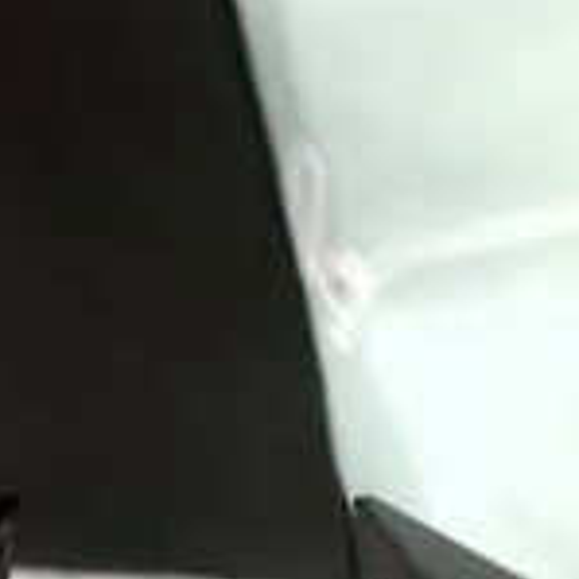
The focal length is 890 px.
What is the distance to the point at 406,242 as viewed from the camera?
7.87 inches

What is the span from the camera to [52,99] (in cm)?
21.5

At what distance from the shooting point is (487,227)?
193 millimetres

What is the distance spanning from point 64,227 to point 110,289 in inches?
0.80

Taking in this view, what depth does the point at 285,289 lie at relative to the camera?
8.49 inches

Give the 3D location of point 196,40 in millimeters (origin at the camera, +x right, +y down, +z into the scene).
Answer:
(-20, -54, 197)

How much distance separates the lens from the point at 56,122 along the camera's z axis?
218mm

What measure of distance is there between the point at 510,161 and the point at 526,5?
29mm

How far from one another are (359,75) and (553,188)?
45 mm

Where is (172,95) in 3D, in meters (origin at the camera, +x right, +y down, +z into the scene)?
(-0.027, -0.044, 0.204)

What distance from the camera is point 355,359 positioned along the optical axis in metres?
0.217

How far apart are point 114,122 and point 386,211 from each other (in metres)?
0.068

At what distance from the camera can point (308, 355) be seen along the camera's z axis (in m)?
0.221

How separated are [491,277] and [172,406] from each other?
0.095m

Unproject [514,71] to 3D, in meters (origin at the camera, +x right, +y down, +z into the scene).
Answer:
(0.042, -0.041, 0.179)

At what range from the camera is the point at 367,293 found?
208mm

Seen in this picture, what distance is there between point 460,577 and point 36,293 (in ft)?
0.471

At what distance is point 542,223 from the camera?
189 millimetres
